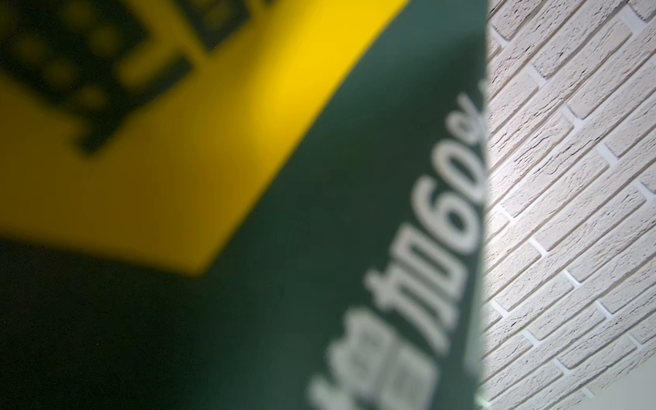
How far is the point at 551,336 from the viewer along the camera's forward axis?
1.752ft

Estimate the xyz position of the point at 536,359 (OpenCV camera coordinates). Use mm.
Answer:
(420, 291, 552)

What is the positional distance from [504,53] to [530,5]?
0.06 metres

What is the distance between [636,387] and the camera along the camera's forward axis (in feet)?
1.68

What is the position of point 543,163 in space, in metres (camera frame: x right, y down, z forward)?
(0.367, -0.066, 0.460)

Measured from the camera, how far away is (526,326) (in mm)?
540

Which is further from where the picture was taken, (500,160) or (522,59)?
(500,160)

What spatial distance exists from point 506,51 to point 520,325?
1.562 ft

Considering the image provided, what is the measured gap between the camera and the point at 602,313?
19.83 inches

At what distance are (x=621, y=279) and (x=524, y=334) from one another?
0.18 meters

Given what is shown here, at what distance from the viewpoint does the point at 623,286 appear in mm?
486

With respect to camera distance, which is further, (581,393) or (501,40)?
(581,393)

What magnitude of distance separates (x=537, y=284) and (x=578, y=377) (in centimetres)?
20.3

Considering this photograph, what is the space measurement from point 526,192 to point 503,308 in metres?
0.22

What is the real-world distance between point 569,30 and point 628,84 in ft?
0.38

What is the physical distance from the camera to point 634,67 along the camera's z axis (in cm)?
39.8

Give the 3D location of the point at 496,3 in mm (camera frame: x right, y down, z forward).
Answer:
(260, -289, 410)

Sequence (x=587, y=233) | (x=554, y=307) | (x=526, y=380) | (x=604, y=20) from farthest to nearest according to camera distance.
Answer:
(x=526, y=380) > (x=554, y=307) > (x=587, y=233) > (x=604, y=20)

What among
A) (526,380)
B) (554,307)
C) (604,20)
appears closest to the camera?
(604,20)

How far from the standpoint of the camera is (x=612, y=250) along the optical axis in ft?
1.55

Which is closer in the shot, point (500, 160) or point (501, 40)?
point (501, 40)

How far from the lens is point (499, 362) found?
0.57m

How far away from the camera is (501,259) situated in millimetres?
518
